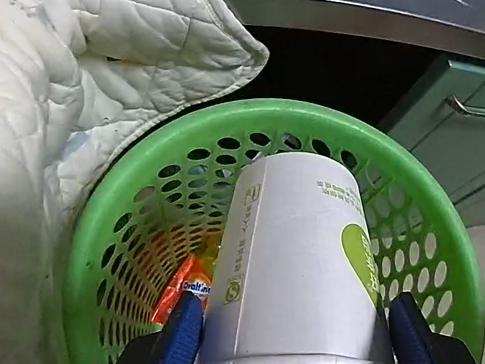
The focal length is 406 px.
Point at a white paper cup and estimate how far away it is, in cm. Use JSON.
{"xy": [301, 279], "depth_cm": 11.1}
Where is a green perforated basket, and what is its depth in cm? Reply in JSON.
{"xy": [429, 193], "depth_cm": 28.5}
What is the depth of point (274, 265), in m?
0.115
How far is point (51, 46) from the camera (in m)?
0.180
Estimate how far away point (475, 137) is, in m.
0.491
